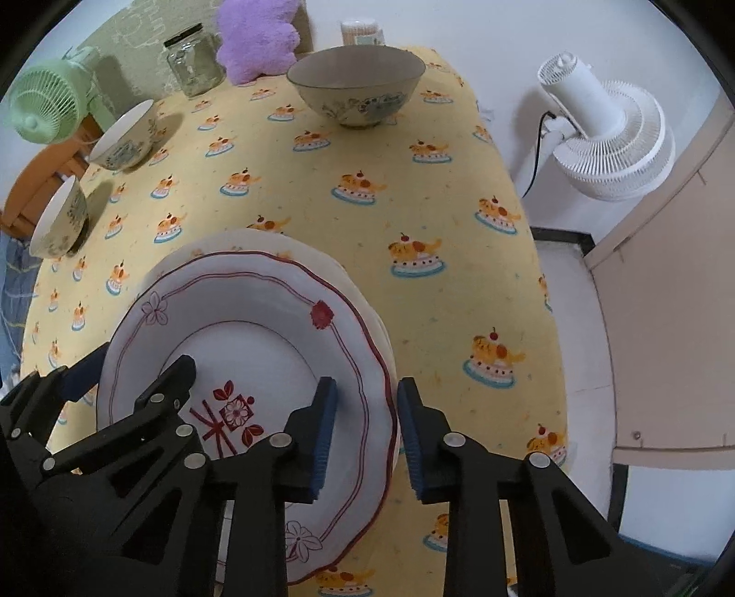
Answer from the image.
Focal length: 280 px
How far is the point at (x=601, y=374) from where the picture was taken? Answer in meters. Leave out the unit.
0.818

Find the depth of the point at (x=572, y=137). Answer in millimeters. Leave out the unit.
335

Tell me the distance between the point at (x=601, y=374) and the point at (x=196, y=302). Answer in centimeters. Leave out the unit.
126.3

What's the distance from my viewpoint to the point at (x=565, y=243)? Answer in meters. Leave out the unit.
0.995

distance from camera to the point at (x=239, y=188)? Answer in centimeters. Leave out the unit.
22.5

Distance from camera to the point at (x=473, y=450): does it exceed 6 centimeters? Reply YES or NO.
YES

